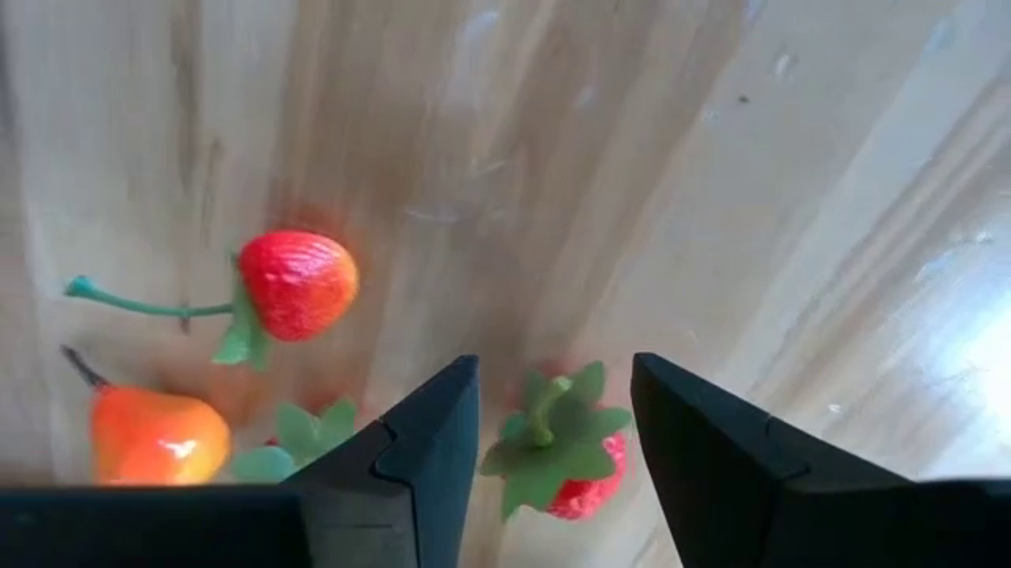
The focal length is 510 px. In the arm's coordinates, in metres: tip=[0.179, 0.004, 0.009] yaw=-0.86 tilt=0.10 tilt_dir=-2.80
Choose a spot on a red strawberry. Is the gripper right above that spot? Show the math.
Red strawberry: pixel (572, 478)
Where the gripper would land: (561, 317)
Gap right in the image: about 0.003 m
Gap up in the image: about -0.025 m
Image right, in the arm's axes = (cos(yaw), sin(yaw)) = (cos(-0.86), sin(-0.86)) = (0.652, -0.758)
Image up, in the arm's axes = (-sin(yaw), cos(yaw)) = (0.758, 0.652)
Move = gap right * image right + gap up * image up = 0.003 * (0.652, -0.758) + (-0.025) * (0.758, 0.652) = (-0.017, -0.019) m
Target = tip + move = (0.179, 0.004) + (-0.017, -0.019) = (0.162, -0.015) m
Length of the move = sqrt((-0.017)^2 + (-0.019)^2) = 0.025 m
Lined up (within 0.02 m)? 0.025 >= 0.02, so no
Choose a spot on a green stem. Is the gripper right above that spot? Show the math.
Green stem: pixel (158, 308)
Where the gripper would land: (561, 317)
Gap right in the image: about -0.103 m
Gap up in the image: about 0.002 m
Image right, in the arm's axes = (cos(yaw), sin(yaw)) = (cos(-0.86), sin(-0.86)) = (0.652, -0.758)
Image up, in the arm's axes = (-sin(yaw), cos(yaw)) = (0.758, 0.652)
Move = gap right * image right + gap up * image up = -0.103 * (0.652, -0.758) + 0.002 * (0.758, 0.652) = (-0.066, 0.079) m
Target = tip + move = (0.179, 0.004) + (-0.066, 0.079) = (0.113, 0.083) m
Length of the move = sqrt((-0.066)^2 + 0.079^2) = 0.103 m
Lined up (within 0.02 m)? 0.103 >= 0.02, so no
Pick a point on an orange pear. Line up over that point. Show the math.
Orange pear: pixel (155, 436)
Where the gripper would land: (561, 317)
Gap right in the image: about -0.102 m
Gap up in the image: about -0.026 m
Image right, in the arm's axes = (cos(yaw), sin(yaw)) = (cos(-0.86), sin(-0.86)) = (0.652, -0.758)
Image up, in the arm's axes = (-sin(yaw), cos(yaw)) = (0.758, 0.652)
Move = gap right * image right + gap up * image up = -0.102 * (0.652, -0.758) + (-0.026) * (0.758, 0.652) = (-0.086, 0.060) m
Target = tip + move = (0.179, 0.004) + (-0.086, 0.060) = (0.093, 0.064) m
Length of the move = sqrt((-0.086)^2 + 0.060^2) = 0.105 m
Lined up already (within 0.02 m)? 0.105 >= 0.02, so no
